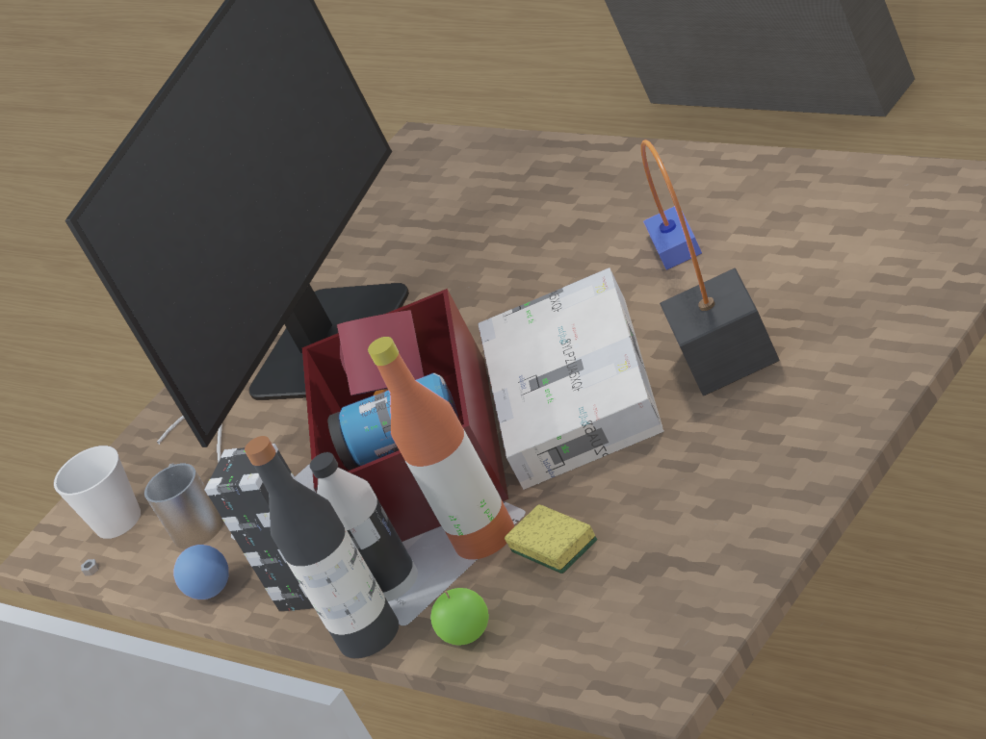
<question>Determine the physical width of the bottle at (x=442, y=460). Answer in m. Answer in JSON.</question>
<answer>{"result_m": 0.07}</answer>
